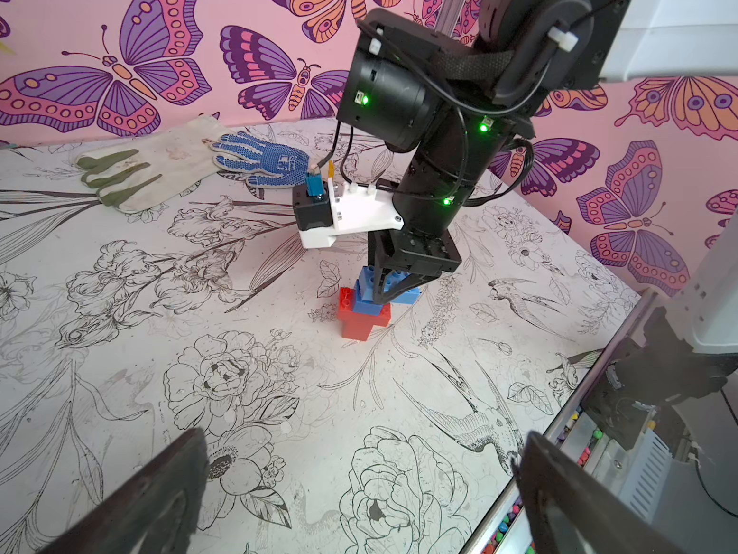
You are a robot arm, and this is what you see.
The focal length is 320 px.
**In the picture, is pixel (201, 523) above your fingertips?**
no

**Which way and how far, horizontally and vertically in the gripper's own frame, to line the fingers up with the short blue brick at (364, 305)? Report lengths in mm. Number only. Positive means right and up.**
[-2, -111]

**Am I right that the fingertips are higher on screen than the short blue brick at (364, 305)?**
no

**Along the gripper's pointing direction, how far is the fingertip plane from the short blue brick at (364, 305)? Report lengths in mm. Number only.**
242

